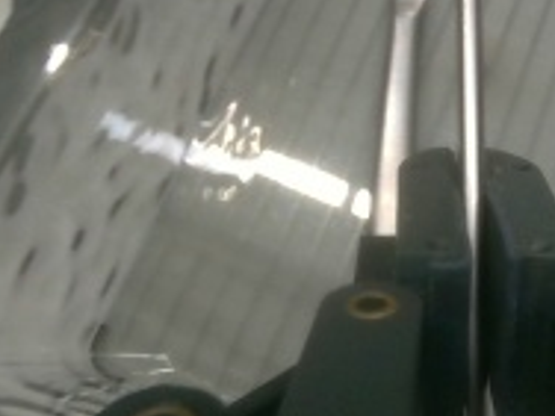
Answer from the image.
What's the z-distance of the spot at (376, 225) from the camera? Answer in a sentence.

The camera sees the spot at (376, 225) at a depth of 20 centimetres.

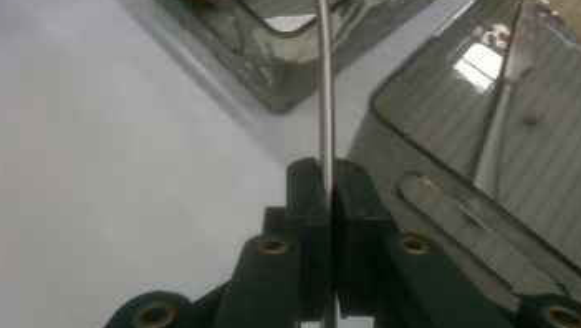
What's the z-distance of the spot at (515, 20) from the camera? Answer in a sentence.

The camera sees the spot at (515, 20) at a depth of 29 centimetres.

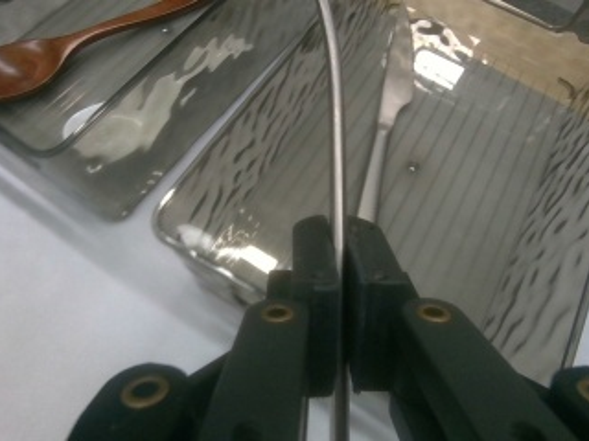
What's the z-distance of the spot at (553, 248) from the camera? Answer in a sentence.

The camera sees the spot at (553, 248) at a depth of 19 centimetres.

